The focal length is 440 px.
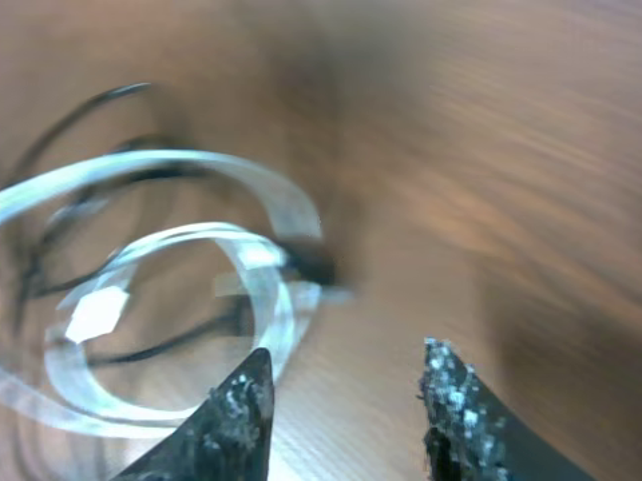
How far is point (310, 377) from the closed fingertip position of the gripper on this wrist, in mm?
132

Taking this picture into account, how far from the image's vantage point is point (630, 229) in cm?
21.4

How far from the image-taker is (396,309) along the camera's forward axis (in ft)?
0.741

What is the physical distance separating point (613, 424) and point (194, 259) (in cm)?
23.1

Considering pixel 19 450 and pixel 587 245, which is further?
pixel 19 450

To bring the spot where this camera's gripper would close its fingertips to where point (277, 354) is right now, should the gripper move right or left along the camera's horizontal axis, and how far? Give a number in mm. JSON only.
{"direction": "left", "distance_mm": 27}

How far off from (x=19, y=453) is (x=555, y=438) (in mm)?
274

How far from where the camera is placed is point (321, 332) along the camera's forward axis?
0.755 ft

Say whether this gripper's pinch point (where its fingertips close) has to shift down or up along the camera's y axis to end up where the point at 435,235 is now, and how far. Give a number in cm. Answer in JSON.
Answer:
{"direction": "up", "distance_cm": 3.7}

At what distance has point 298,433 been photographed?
21.2 cm

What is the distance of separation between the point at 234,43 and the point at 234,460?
0.339 metres

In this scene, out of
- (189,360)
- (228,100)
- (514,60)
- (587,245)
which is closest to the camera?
(587,245)

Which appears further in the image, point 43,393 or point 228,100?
point 228,100

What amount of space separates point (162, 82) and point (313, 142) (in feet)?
0.476

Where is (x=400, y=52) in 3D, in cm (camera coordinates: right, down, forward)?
(5.6, -13.1, 29.9)

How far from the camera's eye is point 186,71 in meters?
0.342

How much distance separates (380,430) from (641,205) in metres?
0.177

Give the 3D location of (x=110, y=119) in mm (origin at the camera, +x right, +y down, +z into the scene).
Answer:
(-161, -93, 338)

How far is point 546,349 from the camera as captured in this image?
0.201 m

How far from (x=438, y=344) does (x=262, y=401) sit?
148mm

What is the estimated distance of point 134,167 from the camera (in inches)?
12.22

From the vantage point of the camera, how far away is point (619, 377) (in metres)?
0.189

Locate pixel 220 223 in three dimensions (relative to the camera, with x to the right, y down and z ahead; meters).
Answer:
(-0.063, -0.010, 0.274)

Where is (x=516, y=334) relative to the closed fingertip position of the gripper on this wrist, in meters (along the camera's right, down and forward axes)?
(0.091, 0.011, 0.112)

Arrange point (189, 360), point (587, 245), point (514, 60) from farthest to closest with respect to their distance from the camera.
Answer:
point (514, 60)
point (189, 360)
point (587, 245)

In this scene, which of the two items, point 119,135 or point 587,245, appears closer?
point 587,245

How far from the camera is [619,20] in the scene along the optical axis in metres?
0.268
